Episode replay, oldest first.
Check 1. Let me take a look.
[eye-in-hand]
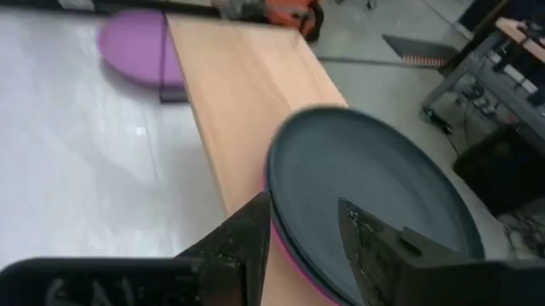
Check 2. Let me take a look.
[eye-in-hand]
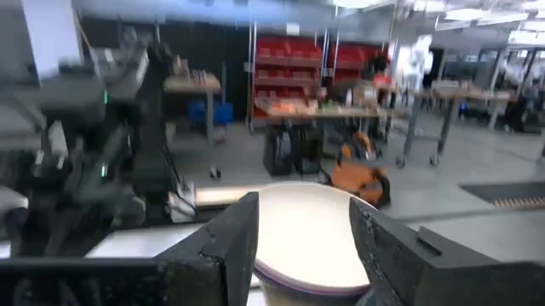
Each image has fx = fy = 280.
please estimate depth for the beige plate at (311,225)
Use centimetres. In camera coordinates, the beige plate at (311,225) has a depth of 37.2 centimeters.
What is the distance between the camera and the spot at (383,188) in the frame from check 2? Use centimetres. Looking through the camera, the spot at (383,188) in the frame from check 2 is about 228.3 centimeters away.
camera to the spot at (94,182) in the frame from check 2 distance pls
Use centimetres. Measured from the camera, the spot at (94,182) in the frame from check 2 is 30.3 centimeters away.
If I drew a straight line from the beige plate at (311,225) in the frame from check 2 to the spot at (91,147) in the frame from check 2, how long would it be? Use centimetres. The segment joining the beige plate at (311,225) in the frame from check 2 and the spot at (91,147) in the frame from check 2 has a length of 28.6 centimeters.
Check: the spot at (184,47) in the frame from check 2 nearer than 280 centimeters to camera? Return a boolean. false
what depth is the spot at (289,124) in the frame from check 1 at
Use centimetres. The range from the camera to the spot at (289,124) in the frame from check 1 is 23.7 centimeters.
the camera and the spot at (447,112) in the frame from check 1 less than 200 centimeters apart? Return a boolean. false
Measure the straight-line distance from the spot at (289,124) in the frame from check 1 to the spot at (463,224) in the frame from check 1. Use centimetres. Taking depth into account, the spot at (289,124) in the frame from check 1 and the spot at (463,224) in the frame from check 1 are 17.3 centimeters apart.
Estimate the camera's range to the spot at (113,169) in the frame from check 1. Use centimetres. From where the picture was taken, the spot at (113,169) in the frame from check 1 is about 36.1 centimeters away.
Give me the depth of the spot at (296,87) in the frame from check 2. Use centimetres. The spot at (296,87) in the frame from check 2 appears at a camera distance of 388.4 centimeters.
